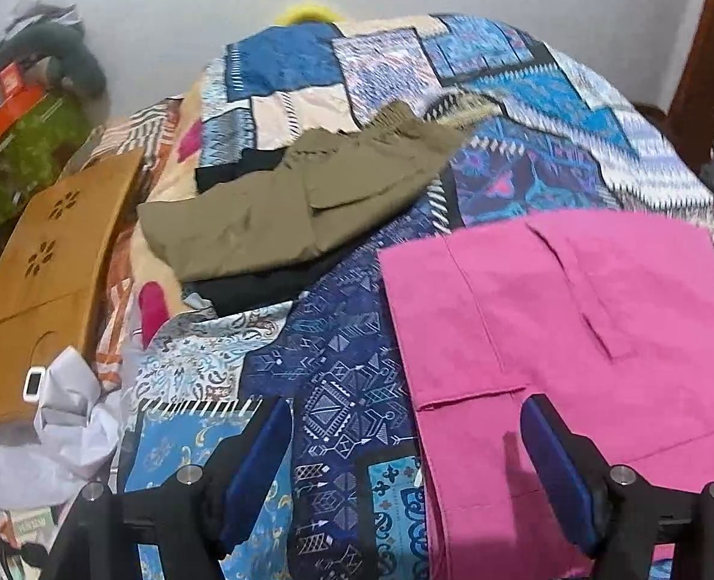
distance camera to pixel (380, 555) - 12.4 cm
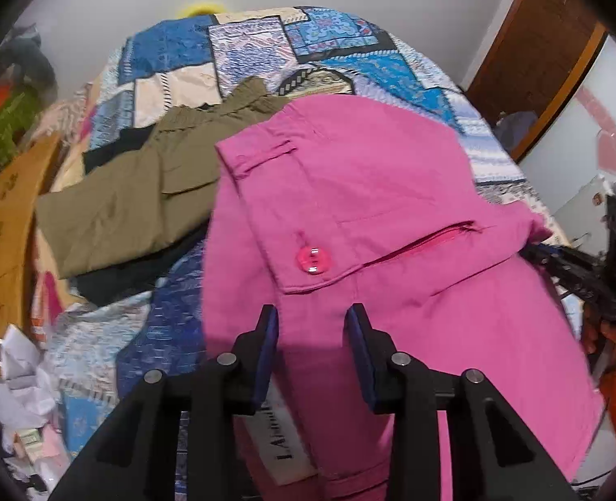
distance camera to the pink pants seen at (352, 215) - 13.9 cm
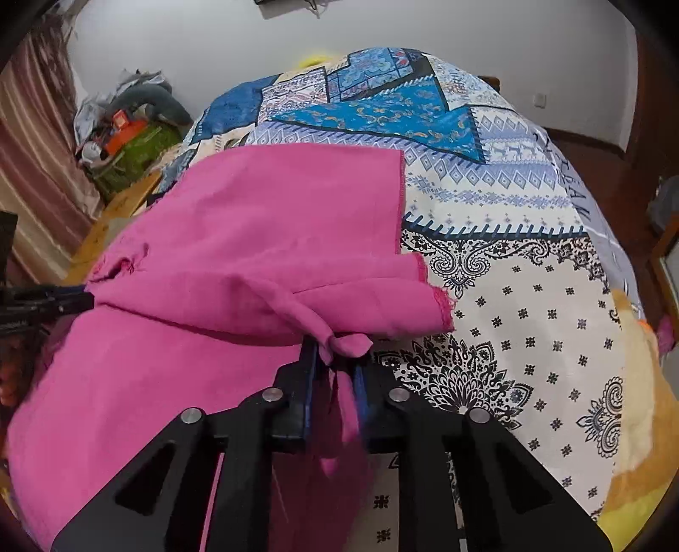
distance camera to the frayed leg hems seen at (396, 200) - 19.6 cm
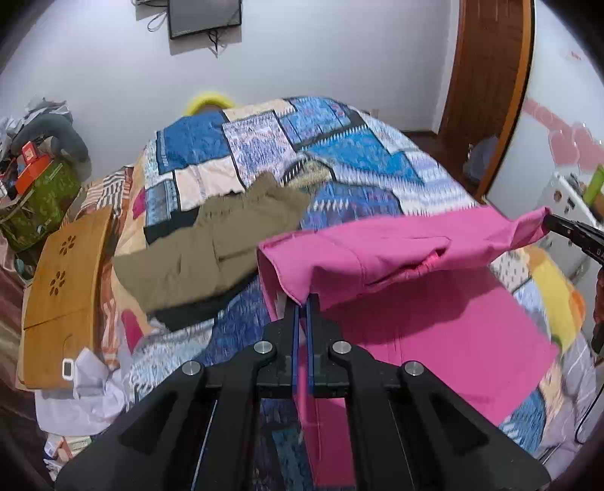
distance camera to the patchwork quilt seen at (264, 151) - 59.5 cm
